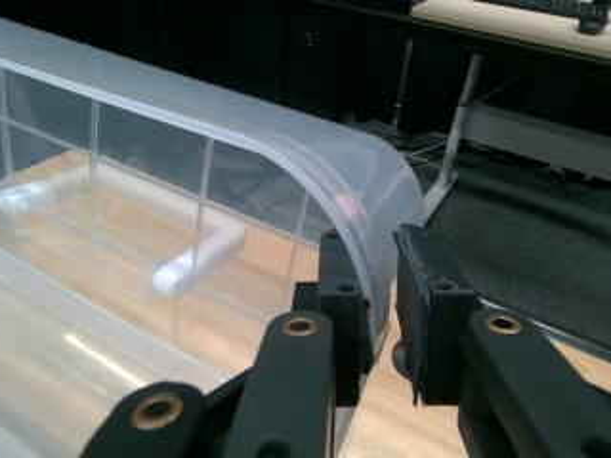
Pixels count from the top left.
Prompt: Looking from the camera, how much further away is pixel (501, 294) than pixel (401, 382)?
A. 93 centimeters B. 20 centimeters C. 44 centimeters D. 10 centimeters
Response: A. 93 centimeters

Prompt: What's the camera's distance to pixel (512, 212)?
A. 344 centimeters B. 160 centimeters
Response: B. 160 centimeters

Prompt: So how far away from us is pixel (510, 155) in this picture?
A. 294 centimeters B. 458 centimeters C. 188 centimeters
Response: C. 188 centimeters

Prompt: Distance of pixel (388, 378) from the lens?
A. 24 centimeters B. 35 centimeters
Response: B. 35 centimeters

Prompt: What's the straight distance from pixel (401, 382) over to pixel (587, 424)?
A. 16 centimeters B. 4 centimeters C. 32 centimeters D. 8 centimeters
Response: C. 32 centimeters

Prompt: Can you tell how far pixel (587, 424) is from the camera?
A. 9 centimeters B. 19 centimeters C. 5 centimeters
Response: C. 5 centimeters

